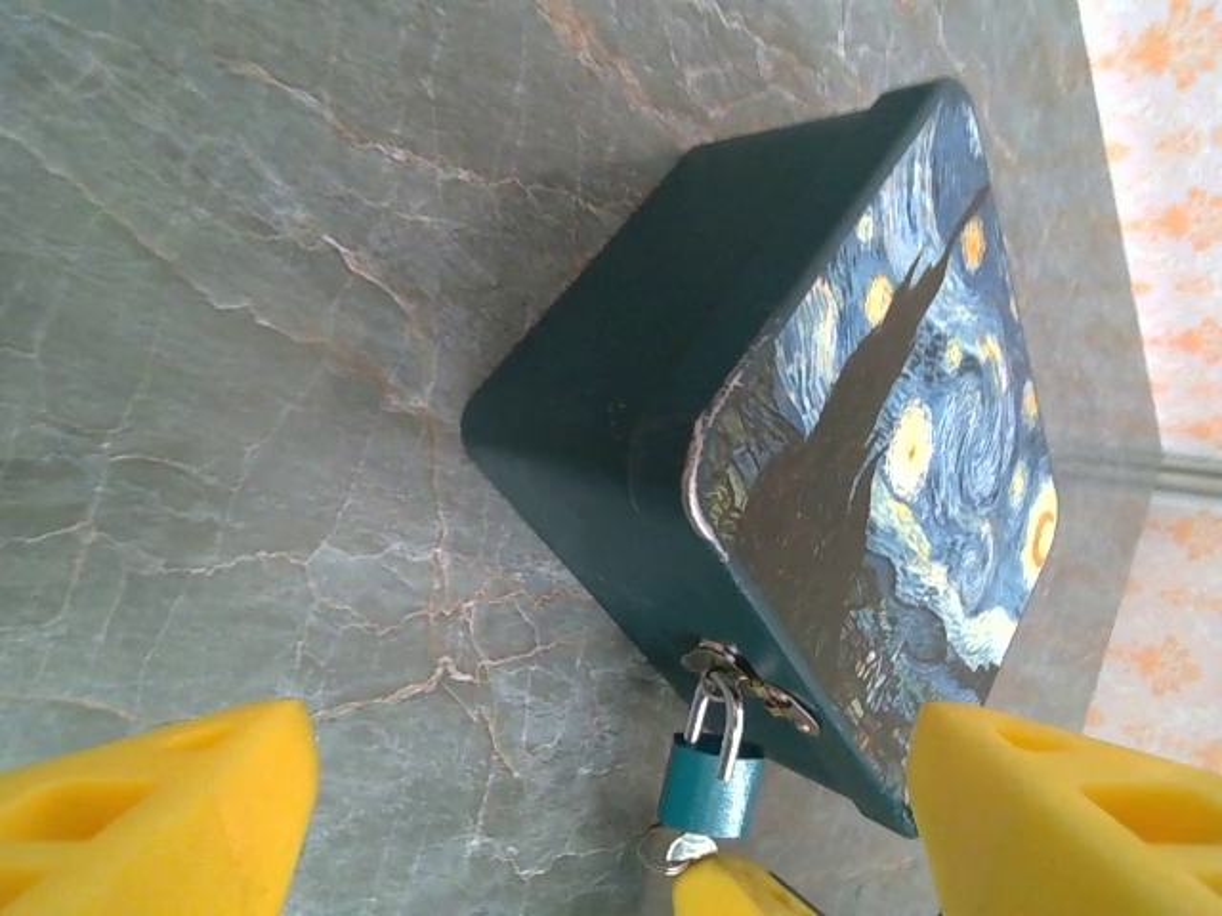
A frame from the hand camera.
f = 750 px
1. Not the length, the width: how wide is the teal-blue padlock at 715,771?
0.026 m
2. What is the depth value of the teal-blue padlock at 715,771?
0.197 m
